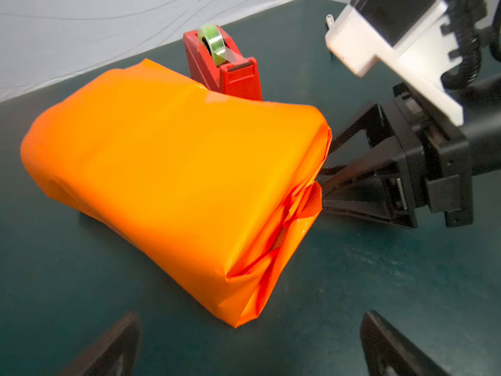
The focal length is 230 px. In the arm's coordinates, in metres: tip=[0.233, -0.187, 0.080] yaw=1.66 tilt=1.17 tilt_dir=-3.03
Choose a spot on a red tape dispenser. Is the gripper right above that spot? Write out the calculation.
Red tape dispenser: at (220, 68)
Where the gripper would land: (254, 358)
Error right in the image ≈ -0.030 m
Error up in the image ≈ 0.261 m
Image right, in the arm's axes = (cos(yaw), sin(yaw)) = (cos(1.66), sin(1.66)) = (-0.089, 0.996)
Image up, in the arm's axes = (-sin(yaw), cos(yaw)) = (-0.996, -0.089)
Move = error right * image right + error up * image up = -0.030 * (-0.089, 0.996) + 0.261 * (-0.996, -0.089) = (-0.257, -0.053) m
New position = tip + move = (0.233, -0.187) + (-0.257, -0.053) = (-0.024, -0.240) m
Length of the move = sqrt((-0.257)^2 + (-0.053)^2) = 0.262 m
Lined up (within 0.02 m)? 0.262 >= 0.02, so no
